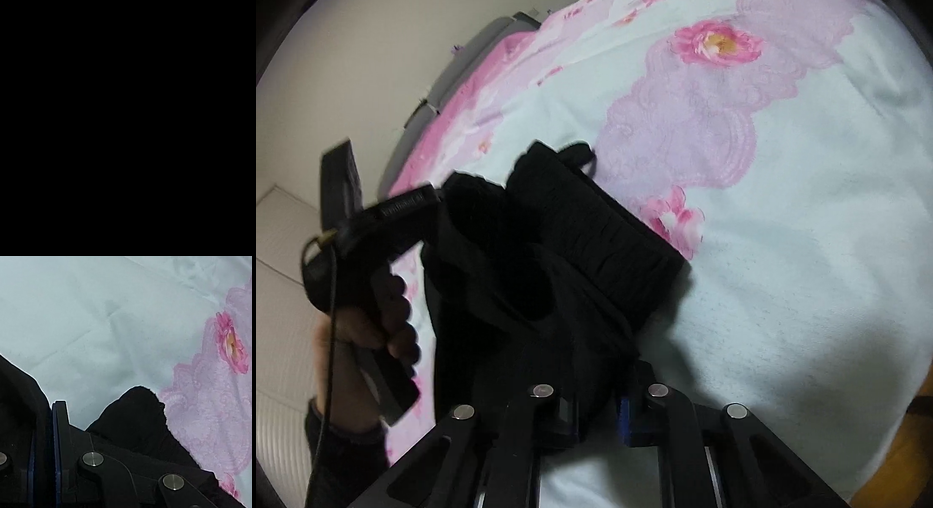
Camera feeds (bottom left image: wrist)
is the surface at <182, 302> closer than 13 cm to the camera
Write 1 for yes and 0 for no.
0
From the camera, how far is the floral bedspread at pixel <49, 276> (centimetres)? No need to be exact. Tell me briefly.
Maybe 20 cm.
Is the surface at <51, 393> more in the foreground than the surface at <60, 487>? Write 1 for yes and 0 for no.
0
